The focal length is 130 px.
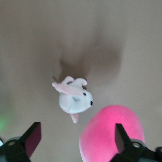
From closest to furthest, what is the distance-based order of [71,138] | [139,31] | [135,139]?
[135,139], [139,31], [71,138]

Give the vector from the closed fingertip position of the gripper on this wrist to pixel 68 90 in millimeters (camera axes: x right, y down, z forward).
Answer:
(-40, -31, 308)

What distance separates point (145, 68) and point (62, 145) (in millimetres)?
597

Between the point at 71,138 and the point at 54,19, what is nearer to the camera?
the point at 54,19

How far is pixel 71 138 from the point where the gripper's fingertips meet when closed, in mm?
597

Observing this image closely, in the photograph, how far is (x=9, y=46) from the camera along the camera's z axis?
20.07 inches

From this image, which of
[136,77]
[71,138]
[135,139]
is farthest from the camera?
[71,138]

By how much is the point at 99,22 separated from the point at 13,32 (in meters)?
0.308

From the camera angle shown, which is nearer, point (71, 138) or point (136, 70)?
point (136, 70)

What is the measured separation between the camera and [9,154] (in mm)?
96

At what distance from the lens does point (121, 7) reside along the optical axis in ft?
1.320

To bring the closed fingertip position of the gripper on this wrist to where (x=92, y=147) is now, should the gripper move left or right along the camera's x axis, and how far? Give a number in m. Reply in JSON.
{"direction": "right", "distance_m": 0.019}

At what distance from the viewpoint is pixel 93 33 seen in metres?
0.449

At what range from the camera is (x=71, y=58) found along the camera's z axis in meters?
0.501

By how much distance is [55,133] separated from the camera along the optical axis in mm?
697

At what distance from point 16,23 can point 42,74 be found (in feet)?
0.666

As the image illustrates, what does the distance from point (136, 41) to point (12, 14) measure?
0.438 metres

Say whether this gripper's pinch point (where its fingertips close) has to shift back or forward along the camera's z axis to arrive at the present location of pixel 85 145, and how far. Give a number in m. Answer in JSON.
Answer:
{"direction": "forward", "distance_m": 0.027}

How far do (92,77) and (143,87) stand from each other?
20.8cm

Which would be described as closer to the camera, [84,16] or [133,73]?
[84,16]

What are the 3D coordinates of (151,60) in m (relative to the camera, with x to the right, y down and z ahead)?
(0.256, -0.075, 0.462)

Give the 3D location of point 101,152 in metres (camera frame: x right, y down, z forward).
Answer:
(0.027, 0.094, 0.168)

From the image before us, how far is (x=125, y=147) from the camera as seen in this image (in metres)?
0.105

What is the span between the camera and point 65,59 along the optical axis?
505 mm

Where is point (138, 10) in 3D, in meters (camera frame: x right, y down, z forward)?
(0.179, -0.221, 0.400)

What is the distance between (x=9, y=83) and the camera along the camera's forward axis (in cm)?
58.7

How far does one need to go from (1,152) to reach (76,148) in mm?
707
